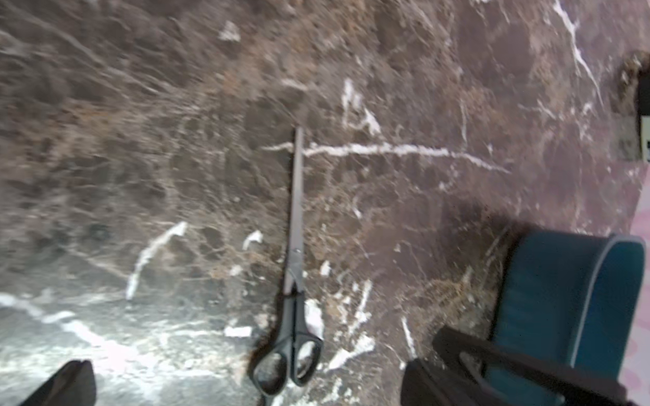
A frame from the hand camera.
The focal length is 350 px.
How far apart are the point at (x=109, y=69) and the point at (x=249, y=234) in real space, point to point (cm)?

~10.4 centimeters

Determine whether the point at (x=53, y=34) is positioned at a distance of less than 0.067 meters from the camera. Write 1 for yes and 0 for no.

0

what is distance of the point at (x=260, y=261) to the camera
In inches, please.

~7.8 inches

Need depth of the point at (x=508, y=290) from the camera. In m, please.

~0.401 meters

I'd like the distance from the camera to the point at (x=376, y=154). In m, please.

~0.248 meters

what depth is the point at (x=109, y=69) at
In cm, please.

~12.8 centimeters

